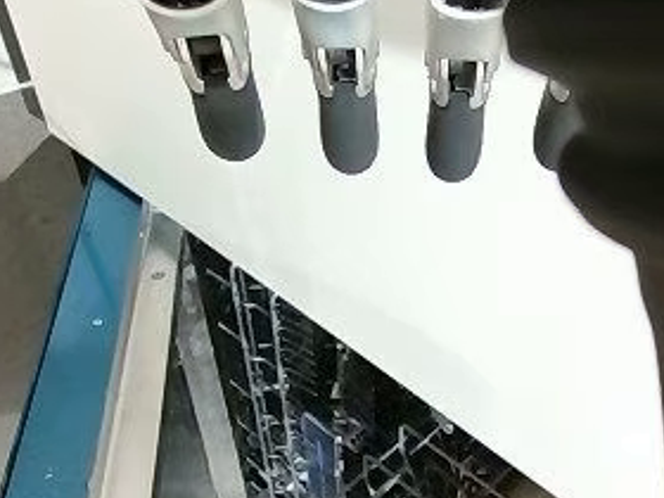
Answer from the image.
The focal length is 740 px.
Pixel (269, 463) is farther from the camera than pixel (193, 8) by 0.67m.
The real-world distance between pixel (482, 219) and pixel (437, 228) is approximately 0.03m.
The depth at pixel (368, 22) is 0.16m.
The difference in camera distance, pixel (141, 162) minus pixel (437, 228), is 0.23m.
